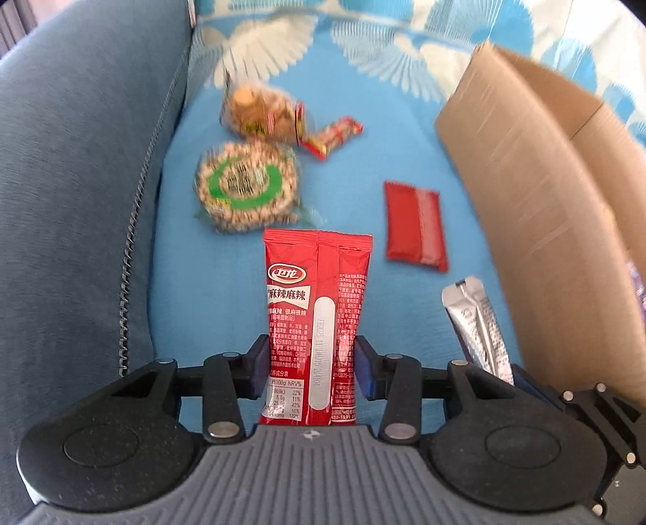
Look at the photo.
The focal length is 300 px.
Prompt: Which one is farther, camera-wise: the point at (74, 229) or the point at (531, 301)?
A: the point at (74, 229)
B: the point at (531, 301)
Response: B

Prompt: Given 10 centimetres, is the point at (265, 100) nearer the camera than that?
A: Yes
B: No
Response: B

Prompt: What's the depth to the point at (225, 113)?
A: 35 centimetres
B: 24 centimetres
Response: B

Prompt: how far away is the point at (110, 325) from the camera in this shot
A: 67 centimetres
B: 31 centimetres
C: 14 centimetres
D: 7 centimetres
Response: C

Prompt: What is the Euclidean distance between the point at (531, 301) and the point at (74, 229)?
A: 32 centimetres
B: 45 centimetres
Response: A

